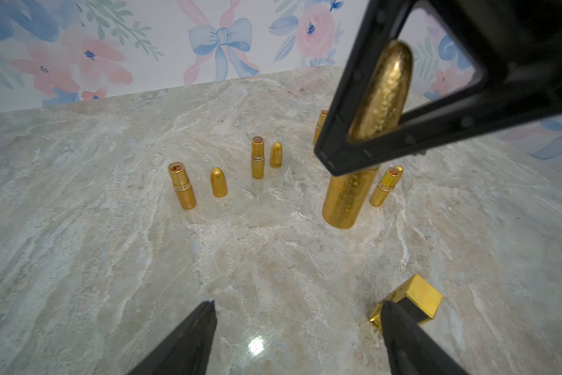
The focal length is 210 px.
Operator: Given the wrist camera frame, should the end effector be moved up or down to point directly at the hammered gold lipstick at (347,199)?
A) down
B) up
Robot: B
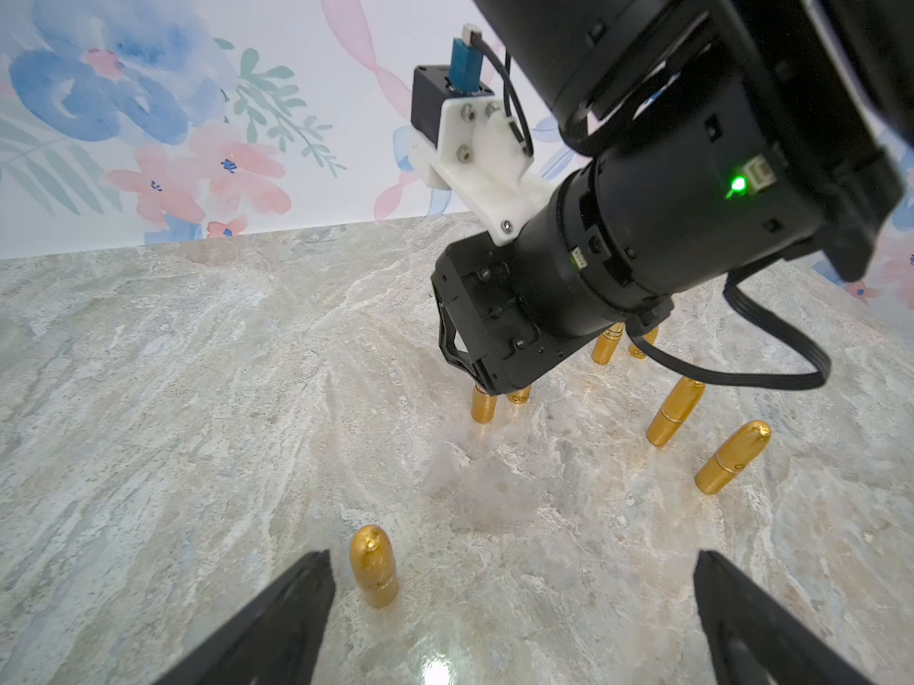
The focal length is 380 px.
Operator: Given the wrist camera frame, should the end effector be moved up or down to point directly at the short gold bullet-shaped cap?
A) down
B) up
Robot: A
